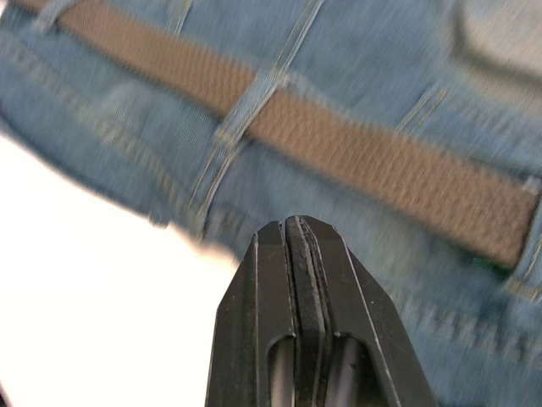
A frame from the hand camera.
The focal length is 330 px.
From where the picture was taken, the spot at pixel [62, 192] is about 17.0 centimetres away.
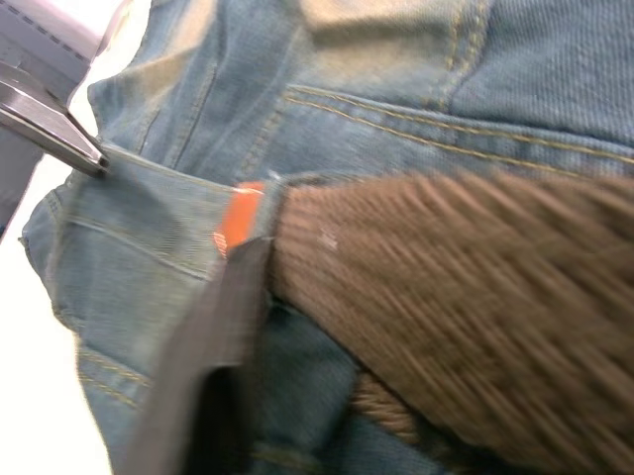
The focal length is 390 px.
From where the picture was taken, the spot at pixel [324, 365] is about 8.6 centimetres away.
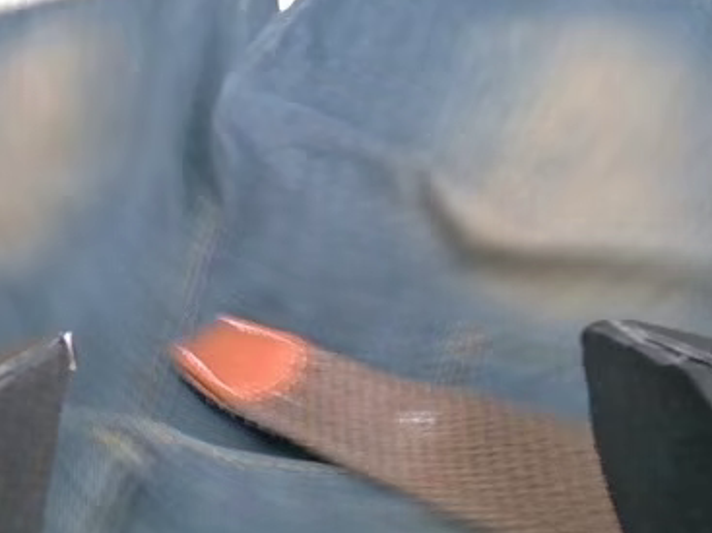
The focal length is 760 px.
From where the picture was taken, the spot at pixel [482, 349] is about 26.9 centimetres away.
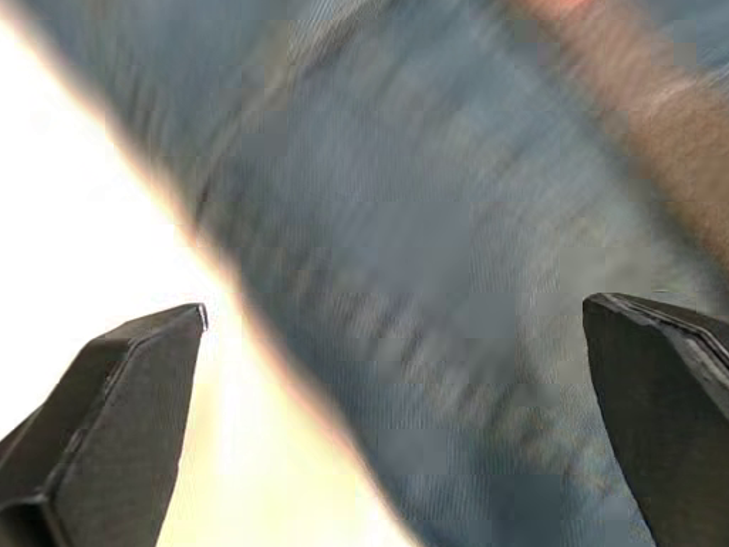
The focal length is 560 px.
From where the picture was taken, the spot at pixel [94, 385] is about 6.4 centimetres away.
